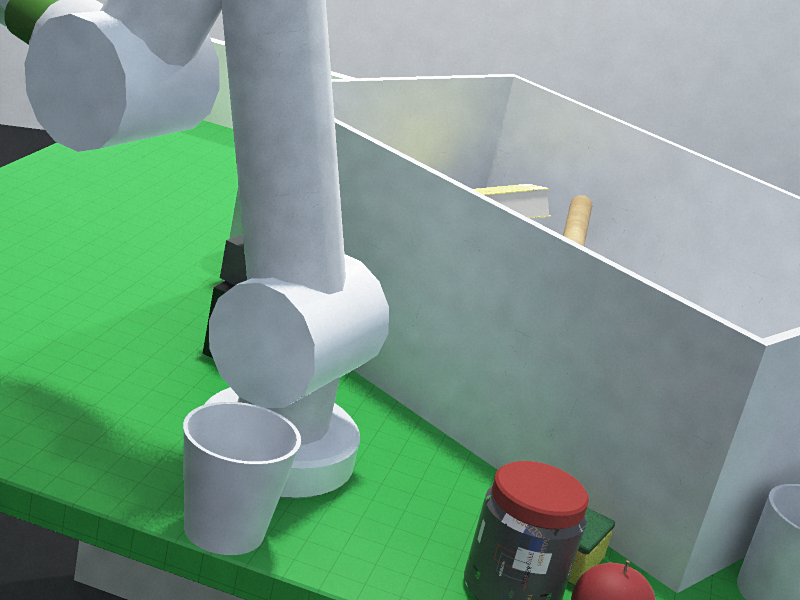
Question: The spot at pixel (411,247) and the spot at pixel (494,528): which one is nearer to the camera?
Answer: the spot at pixel (494,528)

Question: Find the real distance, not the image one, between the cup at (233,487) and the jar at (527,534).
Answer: 8.2 in

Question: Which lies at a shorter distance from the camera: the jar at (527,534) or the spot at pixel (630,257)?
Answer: the jar at (527,534)

